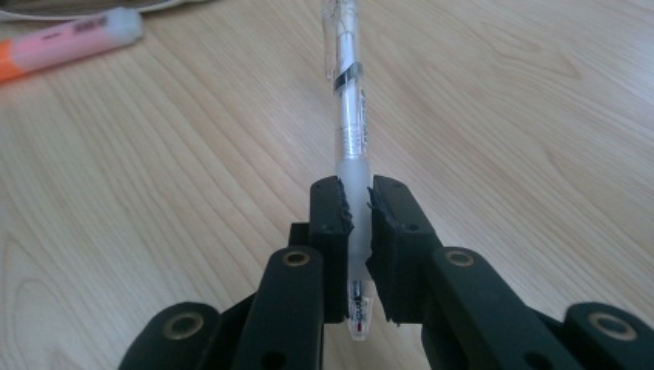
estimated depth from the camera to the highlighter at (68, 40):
21.6 centimeters
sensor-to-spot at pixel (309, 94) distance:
19.2 centimeters
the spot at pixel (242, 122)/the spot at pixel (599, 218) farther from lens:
the spot at pixel (242, 122)
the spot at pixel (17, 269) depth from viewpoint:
16.8 centimeters
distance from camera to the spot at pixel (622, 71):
17.6 centimeters
